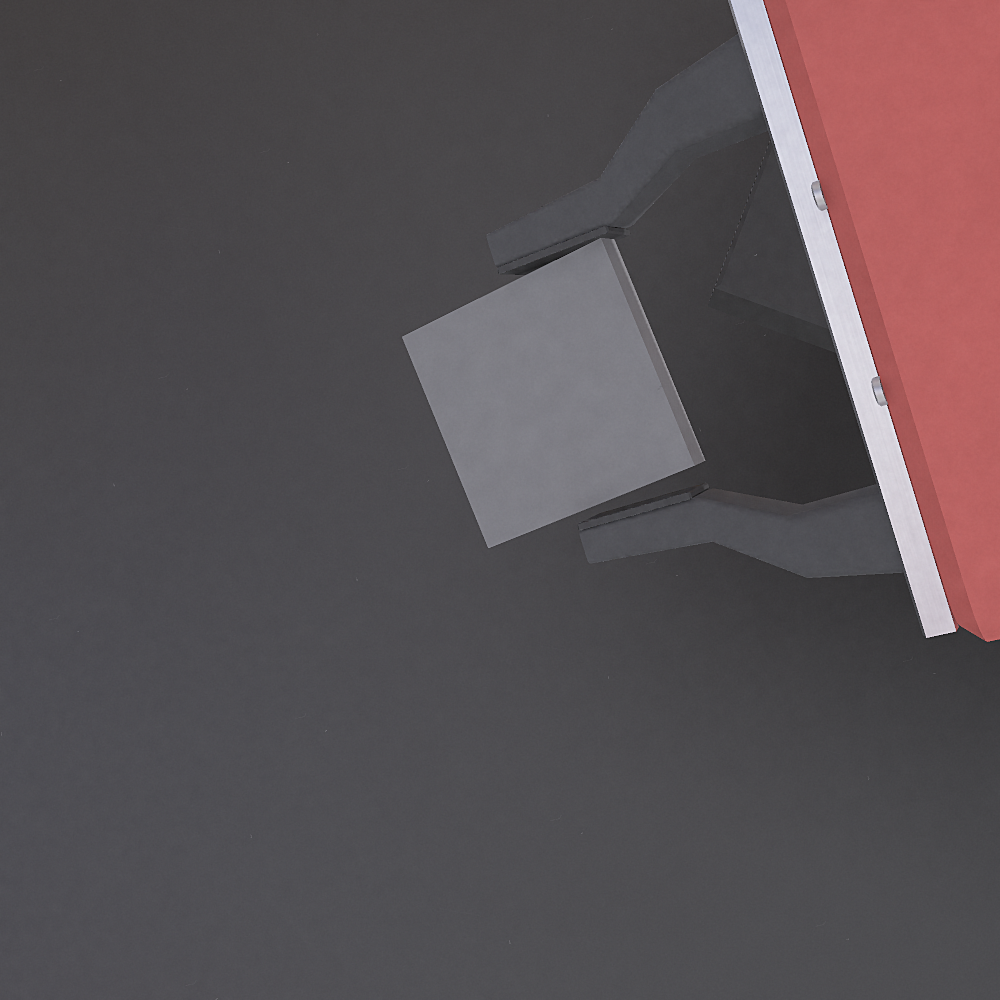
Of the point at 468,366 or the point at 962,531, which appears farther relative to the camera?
the point at 468,366

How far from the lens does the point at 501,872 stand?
1168mm

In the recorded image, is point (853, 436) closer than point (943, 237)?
No

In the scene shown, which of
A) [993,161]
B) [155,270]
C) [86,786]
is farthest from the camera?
[155,270]

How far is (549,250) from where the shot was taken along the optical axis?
24.5 centimetres

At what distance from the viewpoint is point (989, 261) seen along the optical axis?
0.21 meters

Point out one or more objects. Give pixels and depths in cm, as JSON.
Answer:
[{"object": "tile", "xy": [553, 394], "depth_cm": 25.2}]

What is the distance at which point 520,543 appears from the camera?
48.16 inches

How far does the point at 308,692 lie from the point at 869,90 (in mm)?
1045

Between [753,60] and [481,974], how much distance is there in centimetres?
105.1

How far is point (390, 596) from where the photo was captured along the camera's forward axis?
47.87 inches

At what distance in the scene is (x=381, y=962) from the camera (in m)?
1.16

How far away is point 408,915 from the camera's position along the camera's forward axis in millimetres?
1162

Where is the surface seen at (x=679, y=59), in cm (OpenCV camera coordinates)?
(17.8, -43.8, 131.3)

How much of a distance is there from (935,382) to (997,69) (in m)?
0.05

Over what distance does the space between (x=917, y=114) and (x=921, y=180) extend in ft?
0.03

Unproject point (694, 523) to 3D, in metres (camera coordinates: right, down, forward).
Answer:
(0.036, 0.004, 0.242)

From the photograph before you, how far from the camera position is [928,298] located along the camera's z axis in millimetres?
211
